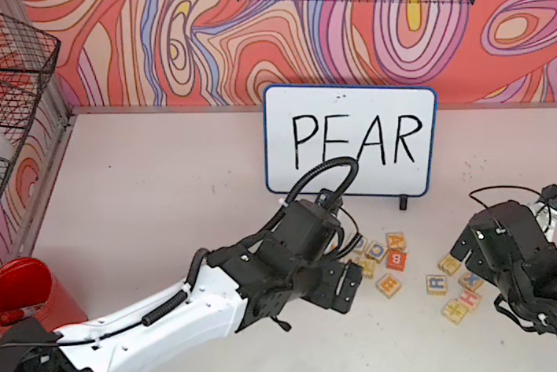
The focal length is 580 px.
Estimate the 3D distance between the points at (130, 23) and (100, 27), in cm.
6.0
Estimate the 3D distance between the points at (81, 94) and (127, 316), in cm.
85.3
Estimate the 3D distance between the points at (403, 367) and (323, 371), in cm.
12.3
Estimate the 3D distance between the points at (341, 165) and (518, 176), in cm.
57.9
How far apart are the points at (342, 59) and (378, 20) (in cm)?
11.2
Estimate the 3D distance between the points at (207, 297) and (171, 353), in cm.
6.0
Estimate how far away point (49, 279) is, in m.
0.812
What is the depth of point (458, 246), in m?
0.754
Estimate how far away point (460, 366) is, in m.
0.892
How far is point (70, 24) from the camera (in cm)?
110.2
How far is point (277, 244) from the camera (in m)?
0.652
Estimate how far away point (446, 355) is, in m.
0.898
